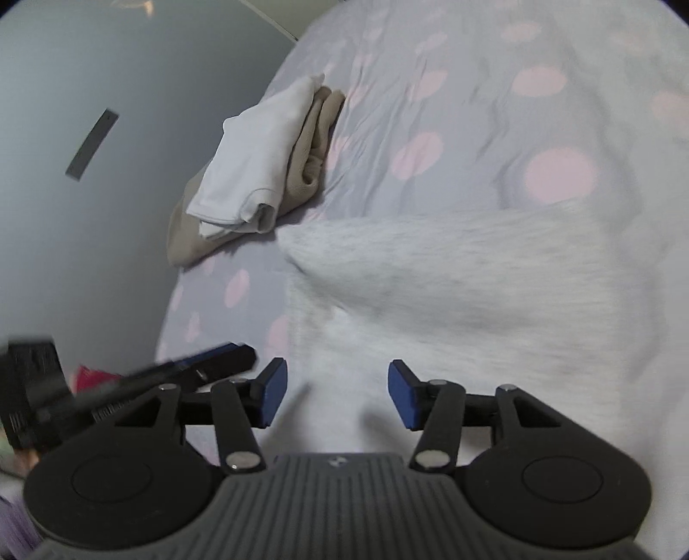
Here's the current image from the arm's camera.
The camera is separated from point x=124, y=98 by 126.4 centimeters.
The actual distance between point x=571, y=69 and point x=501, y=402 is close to 41.7 centimeters.
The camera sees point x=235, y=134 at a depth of 57.0 centimeters.
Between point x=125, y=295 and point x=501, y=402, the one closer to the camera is point x=501, y=402.
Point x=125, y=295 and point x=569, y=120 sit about 172.1 centimeters from each other.
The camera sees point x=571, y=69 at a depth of 24.2 centimeters.
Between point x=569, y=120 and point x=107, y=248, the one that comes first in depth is point x=569, y=120.
